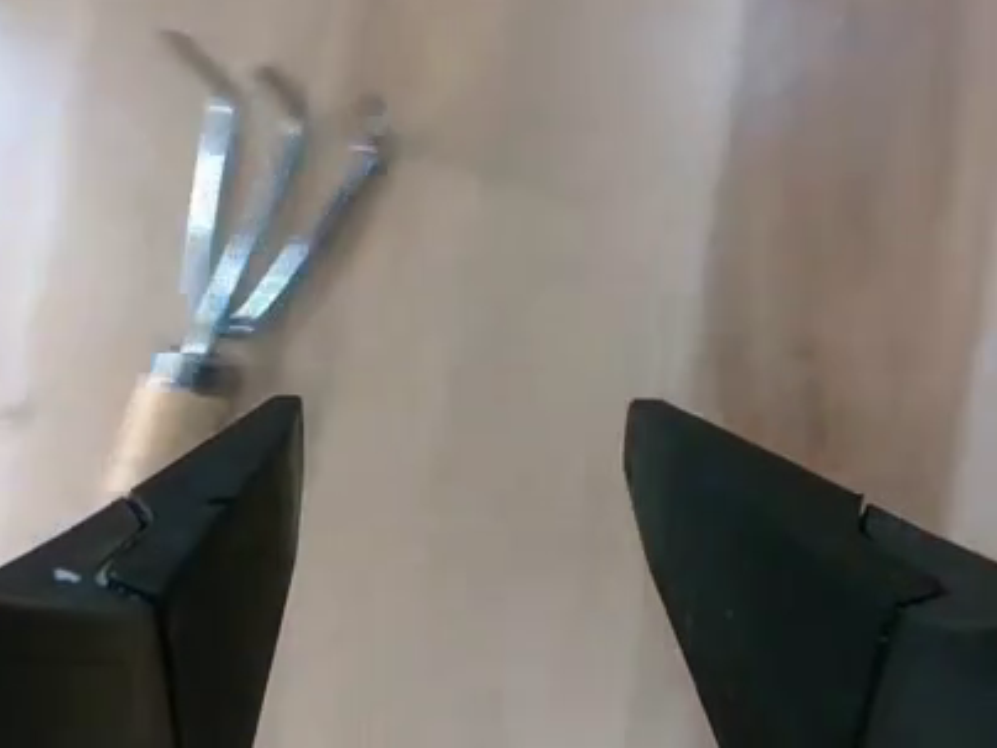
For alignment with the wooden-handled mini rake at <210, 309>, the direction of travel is left.
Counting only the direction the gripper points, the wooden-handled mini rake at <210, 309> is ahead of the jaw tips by 0.058 metres.
